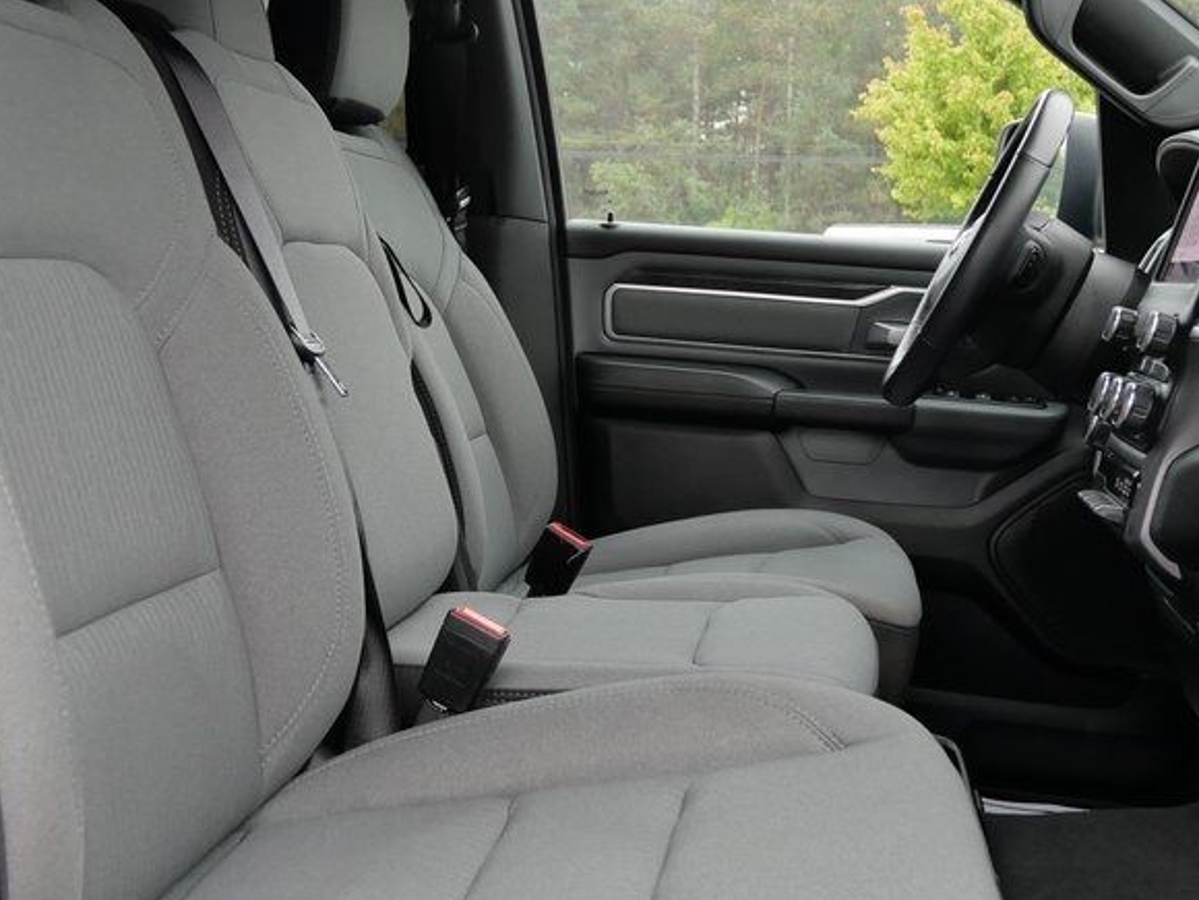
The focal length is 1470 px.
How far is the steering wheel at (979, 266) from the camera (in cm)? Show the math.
Opposite edges: (1069, 97), (903, 406)
Real size ~ 38.9 cm
Size in the image = sqrt((1069 - 903)**2 + (406 - 97)**2) = 351 px
Distance = focal length * real size / size in the image = 1470 * 38.9 / 351 = 162.9 cm
